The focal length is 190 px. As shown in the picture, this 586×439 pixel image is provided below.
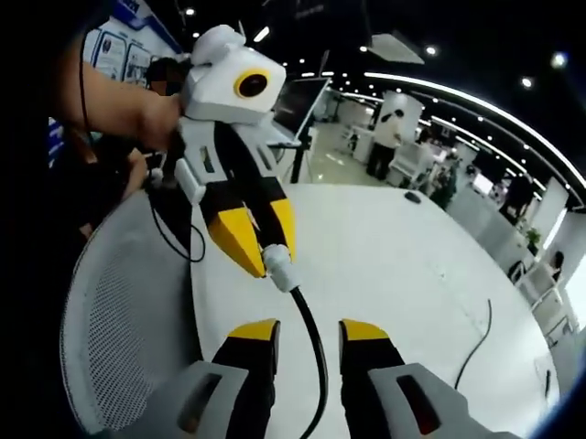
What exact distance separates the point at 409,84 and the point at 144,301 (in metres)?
5.984

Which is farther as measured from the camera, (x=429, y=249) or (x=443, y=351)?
(x=429, y=249)

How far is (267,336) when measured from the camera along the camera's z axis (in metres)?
0.081

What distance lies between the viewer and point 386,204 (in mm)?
734

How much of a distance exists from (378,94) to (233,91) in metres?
6.265

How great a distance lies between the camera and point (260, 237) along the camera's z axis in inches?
5.11

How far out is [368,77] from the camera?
13.369 ft

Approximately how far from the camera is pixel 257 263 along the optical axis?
0.116 meters

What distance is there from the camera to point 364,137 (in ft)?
12.066

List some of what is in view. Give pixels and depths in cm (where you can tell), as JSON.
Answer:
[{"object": "gland", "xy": [281, 267], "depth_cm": 11.7}, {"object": "cable", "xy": [316, 351]}, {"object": "mesh chair", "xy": [120, 303]}]

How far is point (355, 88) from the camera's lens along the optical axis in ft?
15.050

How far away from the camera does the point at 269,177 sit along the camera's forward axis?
0.144 m

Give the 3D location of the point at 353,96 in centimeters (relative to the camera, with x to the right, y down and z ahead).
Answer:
(159.0, -395.7, 474.7)

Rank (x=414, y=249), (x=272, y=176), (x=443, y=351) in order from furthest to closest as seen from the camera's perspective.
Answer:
(x=414, y=249) → (x=443, y=351) → (x=272, y=176)

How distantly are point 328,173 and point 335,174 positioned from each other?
0.139m

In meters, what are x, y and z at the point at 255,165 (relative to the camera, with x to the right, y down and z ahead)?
(-0.035, -0.047, 0.140)

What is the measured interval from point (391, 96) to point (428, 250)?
5.669 meters

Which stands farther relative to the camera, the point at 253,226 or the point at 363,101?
the point at 363,101
